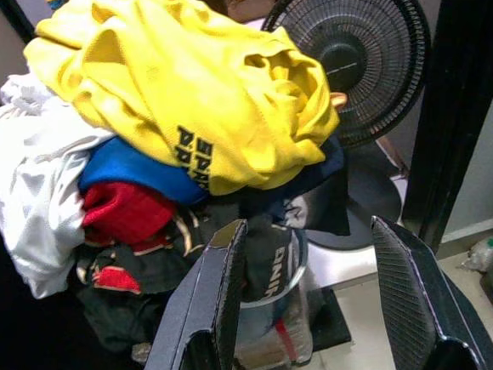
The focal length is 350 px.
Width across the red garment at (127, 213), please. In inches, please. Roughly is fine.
About 3 inches, judging by the image.
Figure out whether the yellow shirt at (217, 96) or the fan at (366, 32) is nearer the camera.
The yellow shirt is the nearer one.
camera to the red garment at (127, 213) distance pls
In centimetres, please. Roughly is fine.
It's about 29 centimetres away.
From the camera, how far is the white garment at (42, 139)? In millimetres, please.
310 millimetres, roughly.
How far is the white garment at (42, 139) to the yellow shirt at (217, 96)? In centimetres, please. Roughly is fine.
16 centimetres
